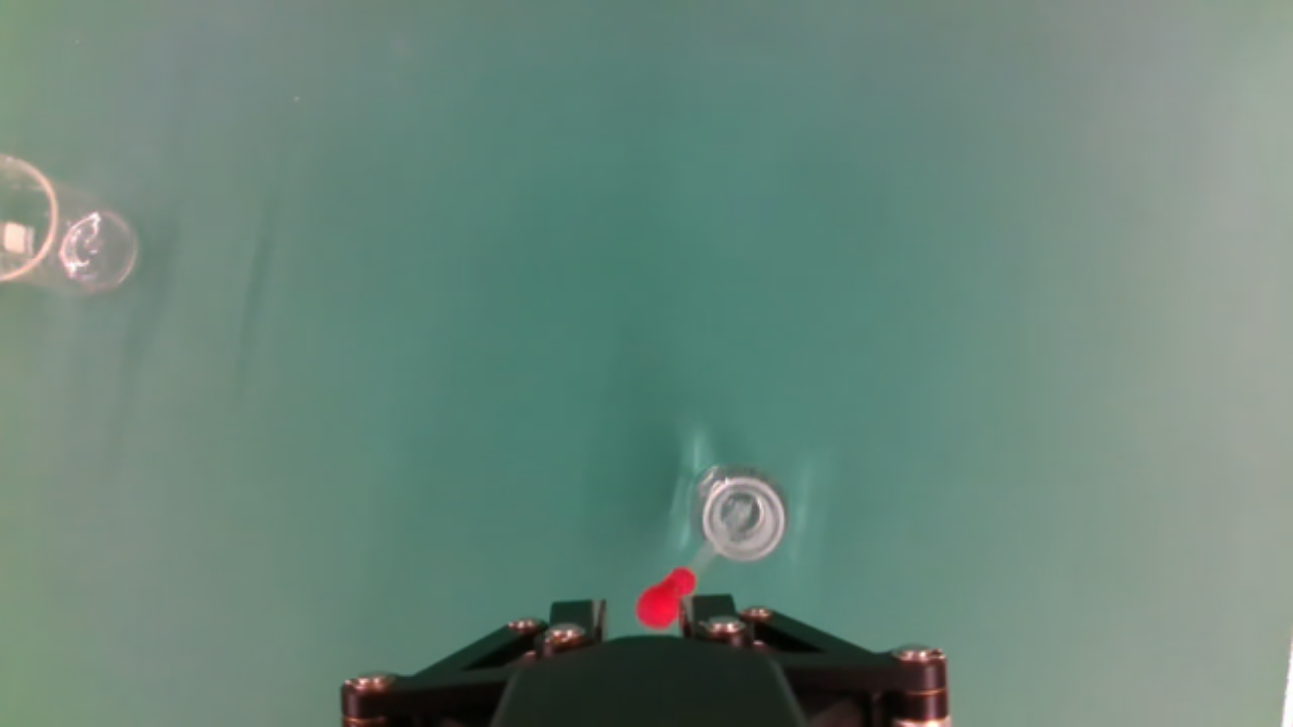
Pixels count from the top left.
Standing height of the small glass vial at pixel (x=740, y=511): 0.079 meters
